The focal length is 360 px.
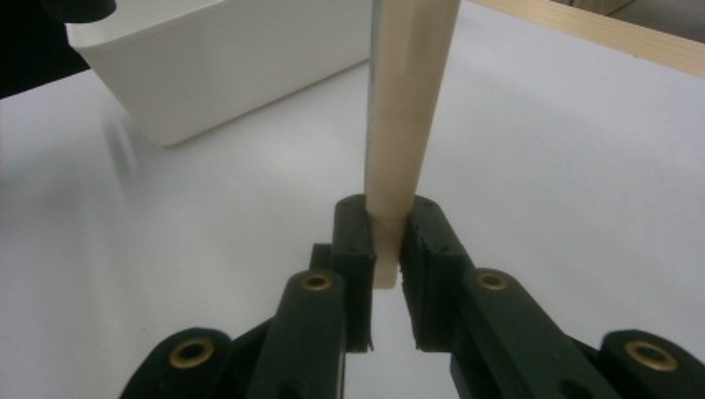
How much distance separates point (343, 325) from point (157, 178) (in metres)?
0.268

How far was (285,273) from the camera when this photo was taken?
212mm

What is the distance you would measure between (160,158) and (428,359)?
256 mm

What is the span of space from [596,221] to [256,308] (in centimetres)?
20.0

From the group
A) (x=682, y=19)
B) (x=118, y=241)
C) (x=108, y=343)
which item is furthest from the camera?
(x=682, y=19)

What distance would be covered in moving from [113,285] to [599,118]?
0.348m

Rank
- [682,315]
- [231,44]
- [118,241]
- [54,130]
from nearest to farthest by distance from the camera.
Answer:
[682,315] < [118,241] < [231,44] < [54,130]

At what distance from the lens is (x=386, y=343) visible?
179 mm

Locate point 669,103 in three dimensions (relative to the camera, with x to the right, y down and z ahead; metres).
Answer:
(0.232, -0.070, 0.262)

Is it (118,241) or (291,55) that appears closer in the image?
(118,241)

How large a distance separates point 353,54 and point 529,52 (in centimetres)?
16.1

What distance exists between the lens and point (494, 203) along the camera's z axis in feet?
0.740

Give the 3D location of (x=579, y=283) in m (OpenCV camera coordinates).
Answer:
(0.118, 0.044, 0.186)

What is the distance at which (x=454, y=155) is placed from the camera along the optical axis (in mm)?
256

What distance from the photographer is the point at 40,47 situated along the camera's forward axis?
462 mm

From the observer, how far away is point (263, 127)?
30.5 centimetres

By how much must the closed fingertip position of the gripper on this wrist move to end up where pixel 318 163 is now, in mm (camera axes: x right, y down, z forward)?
(-34, -33, 156)

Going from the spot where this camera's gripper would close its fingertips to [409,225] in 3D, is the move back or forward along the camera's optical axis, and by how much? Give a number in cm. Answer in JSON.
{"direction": "back", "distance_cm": 2.2}

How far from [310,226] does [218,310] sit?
0.072 m

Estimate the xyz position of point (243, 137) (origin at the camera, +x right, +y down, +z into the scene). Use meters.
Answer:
(-0.090, -0.052, 0.301)

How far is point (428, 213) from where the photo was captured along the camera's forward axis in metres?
0.092

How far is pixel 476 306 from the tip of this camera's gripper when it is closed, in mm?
51

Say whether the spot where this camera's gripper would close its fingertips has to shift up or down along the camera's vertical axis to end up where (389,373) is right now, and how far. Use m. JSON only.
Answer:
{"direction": "down", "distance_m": 0.076}

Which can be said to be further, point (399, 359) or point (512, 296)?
point (399, 359)

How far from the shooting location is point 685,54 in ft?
1.083

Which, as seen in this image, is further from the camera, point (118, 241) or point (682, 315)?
point (118, 241)

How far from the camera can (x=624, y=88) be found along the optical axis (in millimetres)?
279
